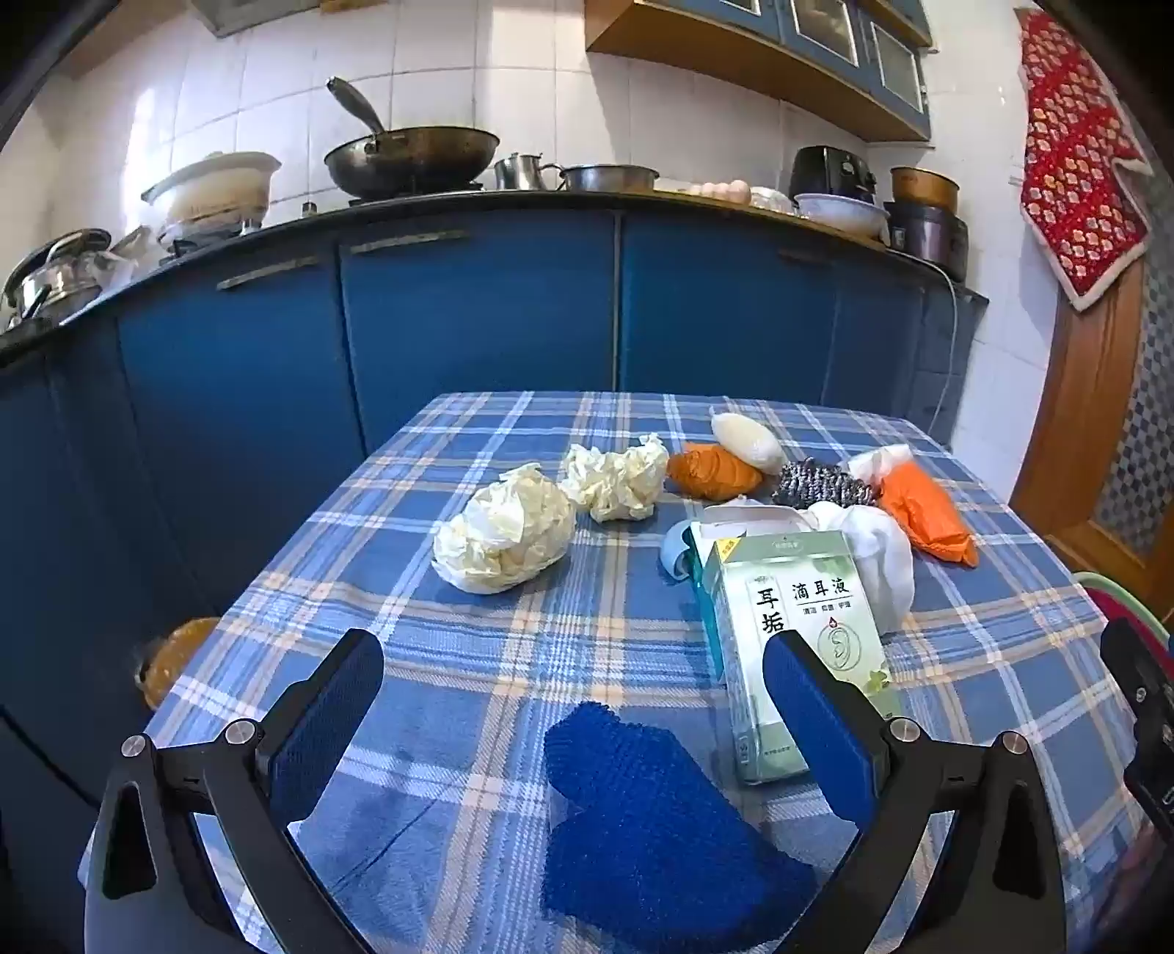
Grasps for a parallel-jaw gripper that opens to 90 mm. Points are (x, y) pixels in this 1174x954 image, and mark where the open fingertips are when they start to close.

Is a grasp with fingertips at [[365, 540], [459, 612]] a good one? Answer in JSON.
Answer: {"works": false, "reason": "slips"}

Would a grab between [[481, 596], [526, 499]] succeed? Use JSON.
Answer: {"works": true}

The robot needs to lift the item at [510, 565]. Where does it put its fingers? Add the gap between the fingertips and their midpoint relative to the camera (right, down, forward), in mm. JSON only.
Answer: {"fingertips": [[456, 510], [566, 569]], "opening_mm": 75, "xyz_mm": [-33, 16, 208]}

